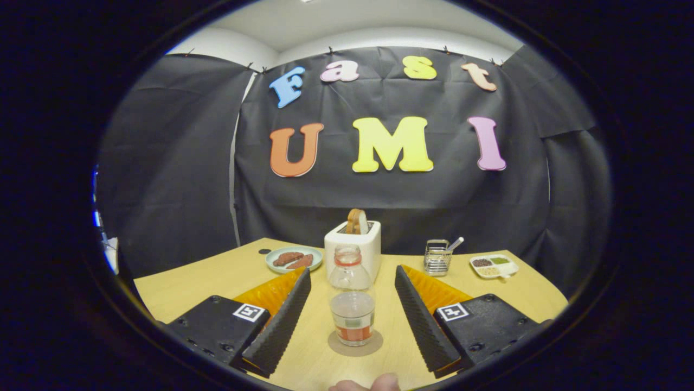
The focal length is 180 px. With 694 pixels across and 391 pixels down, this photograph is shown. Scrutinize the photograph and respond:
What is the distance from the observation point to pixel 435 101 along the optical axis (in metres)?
0.626

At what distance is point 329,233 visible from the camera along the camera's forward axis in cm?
45.3

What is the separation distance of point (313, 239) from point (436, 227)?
0.544 metres

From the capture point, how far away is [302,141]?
82.5 centimetres

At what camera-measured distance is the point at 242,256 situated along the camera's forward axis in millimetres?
537

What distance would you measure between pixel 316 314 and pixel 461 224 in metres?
0.628

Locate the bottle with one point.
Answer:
(352, 296)

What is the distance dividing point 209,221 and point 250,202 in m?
0.302

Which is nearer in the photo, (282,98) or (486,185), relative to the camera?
(486,185)

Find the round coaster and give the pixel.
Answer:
(355,351)

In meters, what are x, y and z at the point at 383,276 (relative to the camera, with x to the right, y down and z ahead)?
(0.078, 0.217, 0.411)

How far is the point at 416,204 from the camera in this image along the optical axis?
64.8cm

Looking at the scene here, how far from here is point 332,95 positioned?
0.775 meters

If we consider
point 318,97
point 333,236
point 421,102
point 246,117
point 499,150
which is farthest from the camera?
point 246,117

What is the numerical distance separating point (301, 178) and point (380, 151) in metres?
0.395

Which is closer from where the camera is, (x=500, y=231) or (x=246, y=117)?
(x=500, y=231)

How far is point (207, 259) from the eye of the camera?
48.4 centimetres

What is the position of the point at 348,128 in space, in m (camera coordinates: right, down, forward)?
(-0.016, -0.383, 0.744)

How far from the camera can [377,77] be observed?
0.700 m
